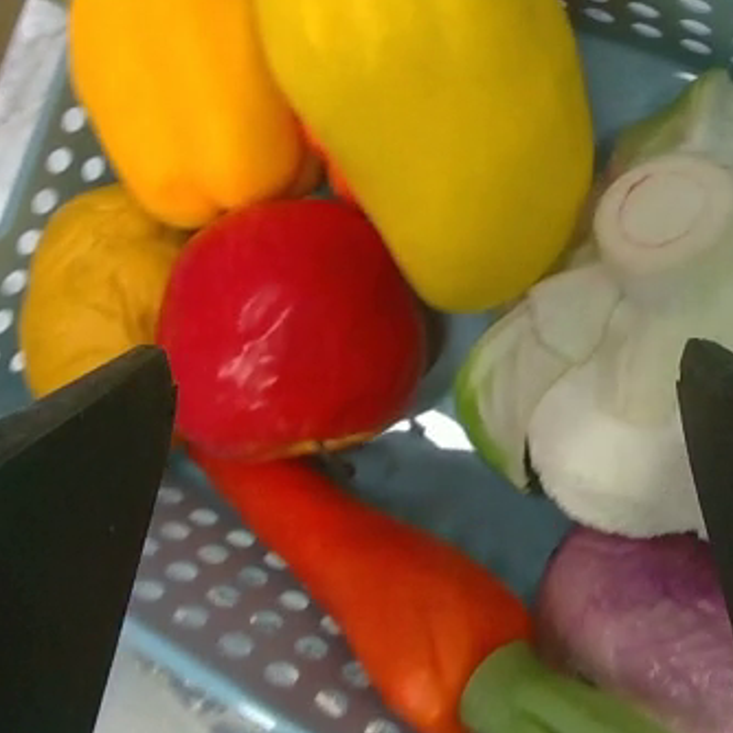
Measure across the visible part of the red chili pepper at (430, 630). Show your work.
Real size ≈ 3.7 cm
Edges: (378, 689), (483, 571)
Size in the image = √((483 − 378)² + (689 − 571)²) = 158 px
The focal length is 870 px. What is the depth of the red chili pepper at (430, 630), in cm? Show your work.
Depth = focal length × real size / size in the image = 870 × 3.7 / 158 = 20.4 cm
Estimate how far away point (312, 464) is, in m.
0.272
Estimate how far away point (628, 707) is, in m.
0.189
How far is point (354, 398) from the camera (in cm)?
22.9
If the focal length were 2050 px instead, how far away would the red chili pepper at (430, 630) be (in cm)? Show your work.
Depth = focal length × real size / size in the image = 2050 × 3.7 / 158 = 48.0 cm
